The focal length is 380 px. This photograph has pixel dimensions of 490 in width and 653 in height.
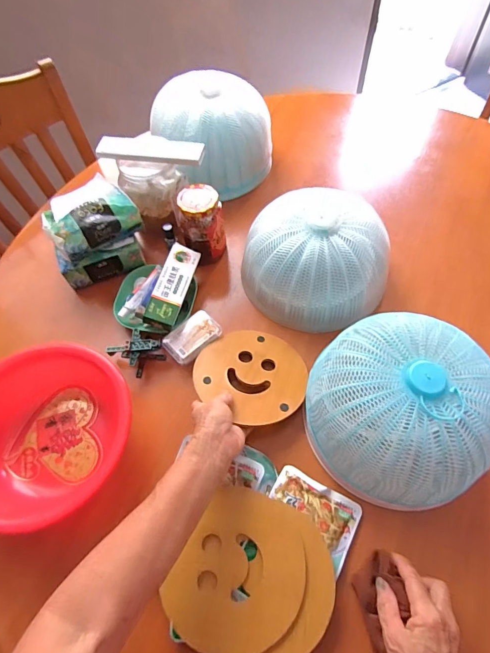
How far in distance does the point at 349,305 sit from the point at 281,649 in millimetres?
428

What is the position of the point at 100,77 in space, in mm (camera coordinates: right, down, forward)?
(-706, -1214, 1895)

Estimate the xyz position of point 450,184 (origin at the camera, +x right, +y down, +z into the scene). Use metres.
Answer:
(0.411, -0.284, 0.760)

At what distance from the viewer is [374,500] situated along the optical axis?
1.489 ft

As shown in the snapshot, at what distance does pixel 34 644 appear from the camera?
265 mm

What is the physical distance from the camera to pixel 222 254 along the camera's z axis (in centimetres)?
68.6

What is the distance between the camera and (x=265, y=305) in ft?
1.981

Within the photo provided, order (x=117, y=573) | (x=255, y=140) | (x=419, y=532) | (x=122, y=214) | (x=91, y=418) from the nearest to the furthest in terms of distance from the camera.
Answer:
(x=117, y=573), (x=419, y=532), (x=91, y=418), (x=122, y=214), (x=255, y=140)

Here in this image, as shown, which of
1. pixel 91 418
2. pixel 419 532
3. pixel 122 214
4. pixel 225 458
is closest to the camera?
pixel 225 458

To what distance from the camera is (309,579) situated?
0.412m

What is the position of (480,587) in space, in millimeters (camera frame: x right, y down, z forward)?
(270, 300, 427)

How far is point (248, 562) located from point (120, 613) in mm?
168

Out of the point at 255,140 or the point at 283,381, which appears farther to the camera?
the point at 255,140

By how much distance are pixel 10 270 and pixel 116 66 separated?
169.9 cm

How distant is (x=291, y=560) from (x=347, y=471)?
11.8cm

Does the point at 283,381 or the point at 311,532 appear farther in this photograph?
the point at 283,381

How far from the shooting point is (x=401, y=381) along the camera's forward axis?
0.429 meters

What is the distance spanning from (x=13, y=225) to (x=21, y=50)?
1229 millimetres

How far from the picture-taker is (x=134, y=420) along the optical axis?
55.8 centimetres

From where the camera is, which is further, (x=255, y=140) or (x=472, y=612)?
(x=255, y=140)

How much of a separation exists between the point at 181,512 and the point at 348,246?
41.1cm

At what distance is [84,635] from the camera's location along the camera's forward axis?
0.916 feet

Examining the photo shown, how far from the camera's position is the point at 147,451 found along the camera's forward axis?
54.1cm
